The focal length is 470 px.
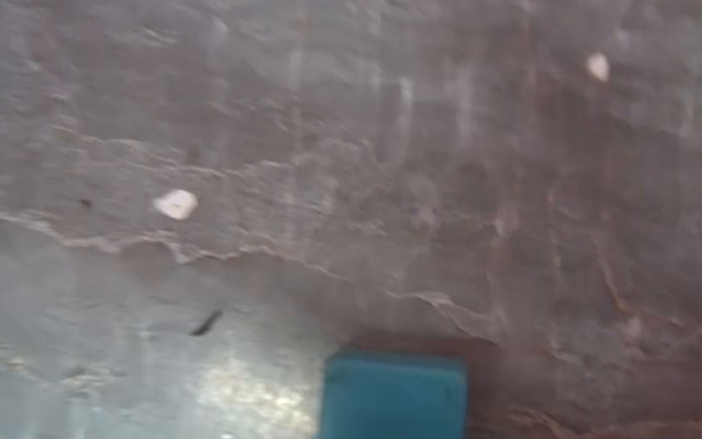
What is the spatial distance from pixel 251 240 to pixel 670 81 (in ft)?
0.330

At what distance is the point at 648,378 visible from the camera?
0.305 ft

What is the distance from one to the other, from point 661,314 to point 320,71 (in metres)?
0.093

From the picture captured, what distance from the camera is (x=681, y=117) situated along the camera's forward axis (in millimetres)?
97

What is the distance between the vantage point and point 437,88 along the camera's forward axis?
109 millimetres

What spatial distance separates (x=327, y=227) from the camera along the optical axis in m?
0.112

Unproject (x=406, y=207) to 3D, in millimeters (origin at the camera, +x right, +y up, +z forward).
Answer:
(13, 2, 108)

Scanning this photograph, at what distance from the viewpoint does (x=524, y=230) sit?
0.335 feet

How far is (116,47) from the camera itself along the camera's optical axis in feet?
0.418

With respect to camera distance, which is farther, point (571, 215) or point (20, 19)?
point (20, 19)

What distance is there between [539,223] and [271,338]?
6.7 cm

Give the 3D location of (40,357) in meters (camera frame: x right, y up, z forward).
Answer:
(-0.076, -0.033, 0.125)

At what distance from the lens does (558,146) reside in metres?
0.102

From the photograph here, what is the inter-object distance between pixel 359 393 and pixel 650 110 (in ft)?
0.279

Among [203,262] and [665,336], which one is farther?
[203,262]

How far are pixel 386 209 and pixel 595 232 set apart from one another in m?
0.047

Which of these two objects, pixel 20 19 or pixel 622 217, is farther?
pixel 20 19

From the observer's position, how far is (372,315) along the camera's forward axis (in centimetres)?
10.8

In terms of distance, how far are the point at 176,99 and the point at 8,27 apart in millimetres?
47

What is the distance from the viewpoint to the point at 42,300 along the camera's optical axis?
126mm

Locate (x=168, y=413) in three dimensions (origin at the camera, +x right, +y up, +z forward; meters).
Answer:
(-0.044, -0.044, 0.116)
